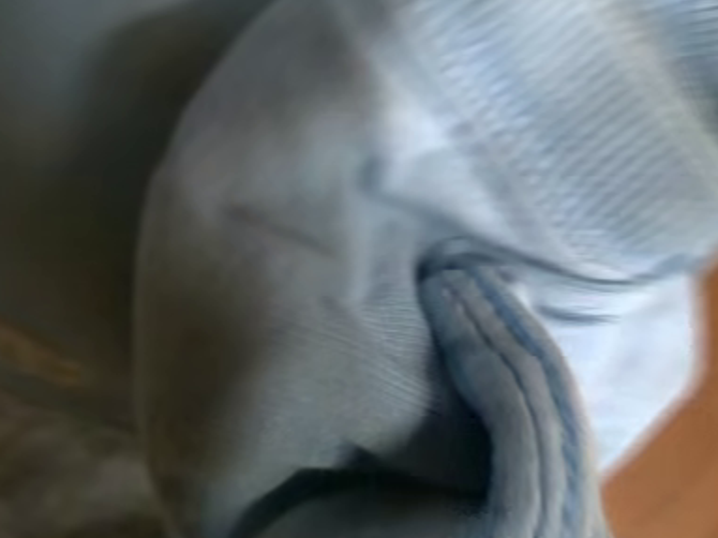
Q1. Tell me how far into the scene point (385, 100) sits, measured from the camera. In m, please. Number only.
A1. 0.097

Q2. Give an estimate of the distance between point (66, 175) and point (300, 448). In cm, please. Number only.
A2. 5.3

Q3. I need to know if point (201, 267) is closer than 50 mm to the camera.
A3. no

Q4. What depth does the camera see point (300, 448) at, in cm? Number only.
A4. 9.8

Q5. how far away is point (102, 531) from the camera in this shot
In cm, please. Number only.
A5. 11.7

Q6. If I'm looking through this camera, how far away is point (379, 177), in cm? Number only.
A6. 10.0

